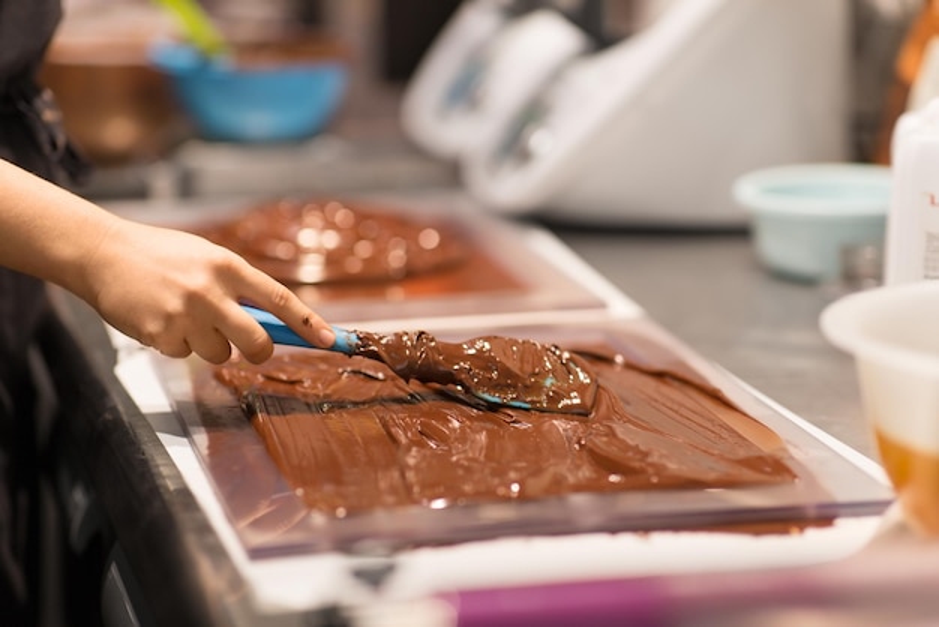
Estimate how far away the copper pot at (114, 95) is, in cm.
263.3
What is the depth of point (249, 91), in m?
2.812
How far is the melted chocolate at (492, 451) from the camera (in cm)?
152.9
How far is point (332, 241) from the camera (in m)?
2.113
